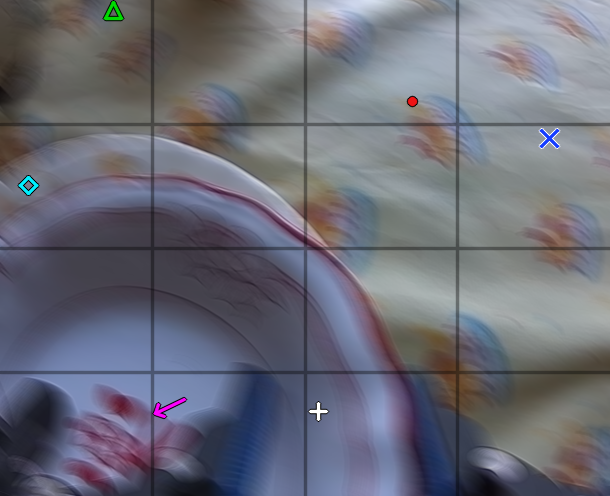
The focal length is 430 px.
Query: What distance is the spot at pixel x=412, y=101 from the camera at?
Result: 21.0 cm, roughly.
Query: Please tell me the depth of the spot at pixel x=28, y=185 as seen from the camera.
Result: I'd estimate 15.5 cm.
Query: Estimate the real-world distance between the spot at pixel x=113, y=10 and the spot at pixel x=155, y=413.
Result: approx 26.2 cm
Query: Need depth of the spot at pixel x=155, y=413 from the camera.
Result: 12.8 cm, roughly.
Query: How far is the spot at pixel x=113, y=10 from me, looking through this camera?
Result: Approximately 24.7 cm.
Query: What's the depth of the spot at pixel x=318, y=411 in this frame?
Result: 11.0 cm from the camera.
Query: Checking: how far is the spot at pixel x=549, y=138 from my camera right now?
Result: I'd estimate 20.4 cm.
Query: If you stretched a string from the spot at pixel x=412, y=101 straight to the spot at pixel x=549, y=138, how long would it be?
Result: Roughly 7.9 cm in a straight line.
